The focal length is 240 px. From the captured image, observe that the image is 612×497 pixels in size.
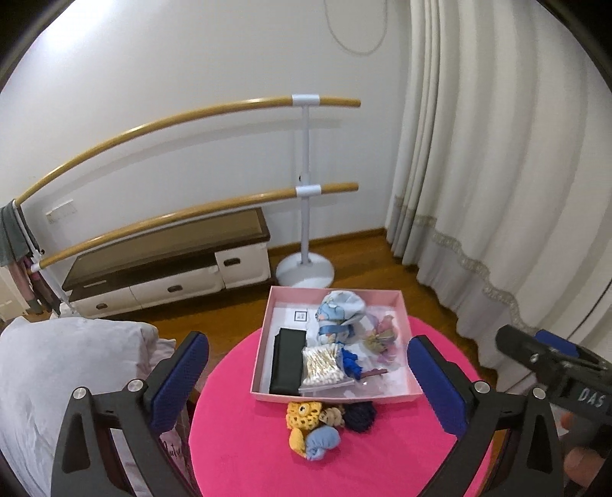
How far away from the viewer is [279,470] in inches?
11.92

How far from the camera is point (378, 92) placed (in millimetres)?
1180

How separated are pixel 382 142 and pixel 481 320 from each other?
129.5 centimetres

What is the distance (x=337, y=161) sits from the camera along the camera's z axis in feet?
4.774

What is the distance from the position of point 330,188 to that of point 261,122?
535 millimetres

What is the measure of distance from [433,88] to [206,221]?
1.523 m

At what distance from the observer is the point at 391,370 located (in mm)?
453

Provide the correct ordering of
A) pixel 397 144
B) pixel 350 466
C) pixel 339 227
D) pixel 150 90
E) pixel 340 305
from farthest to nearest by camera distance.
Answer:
pixel 339 227 → pixel 397 144 → pixel 150 90 → pixel 340 305 → pixel 350 466

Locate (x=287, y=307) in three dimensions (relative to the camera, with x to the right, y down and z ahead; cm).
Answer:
(-5.5, 10.5, 58.2)

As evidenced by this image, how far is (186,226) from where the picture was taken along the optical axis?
4.444 feet

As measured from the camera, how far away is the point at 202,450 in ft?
1.038

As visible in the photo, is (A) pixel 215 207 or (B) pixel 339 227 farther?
(B) pixel 339 227

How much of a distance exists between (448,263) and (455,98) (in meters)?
0.967

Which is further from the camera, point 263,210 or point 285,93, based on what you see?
point 263,210

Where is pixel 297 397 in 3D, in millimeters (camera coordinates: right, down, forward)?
(-23, 229, 374)

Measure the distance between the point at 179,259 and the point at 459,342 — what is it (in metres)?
1.704

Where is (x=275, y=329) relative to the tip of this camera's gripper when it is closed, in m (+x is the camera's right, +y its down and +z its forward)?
(-0.080, 0.113, 0.405)

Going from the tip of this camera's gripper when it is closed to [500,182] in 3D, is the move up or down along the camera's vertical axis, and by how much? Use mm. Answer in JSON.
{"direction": "up", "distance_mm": 404}

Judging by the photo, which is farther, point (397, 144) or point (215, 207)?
point (397, 144)

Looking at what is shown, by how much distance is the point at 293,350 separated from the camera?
18.42 inches

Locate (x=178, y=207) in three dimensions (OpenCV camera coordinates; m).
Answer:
(-0.802, -0.349, 1.288)

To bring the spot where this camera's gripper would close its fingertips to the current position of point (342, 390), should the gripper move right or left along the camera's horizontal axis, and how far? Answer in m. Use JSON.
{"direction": "right", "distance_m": 0.064}

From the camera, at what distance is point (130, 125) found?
2.797 ft

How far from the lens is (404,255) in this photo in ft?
5.515

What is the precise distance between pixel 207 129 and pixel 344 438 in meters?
1.399

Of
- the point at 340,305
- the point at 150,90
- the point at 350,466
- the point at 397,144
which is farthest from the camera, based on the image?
the point at 397,144

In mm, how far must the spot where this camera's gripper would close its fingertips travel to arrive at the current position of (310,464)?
362
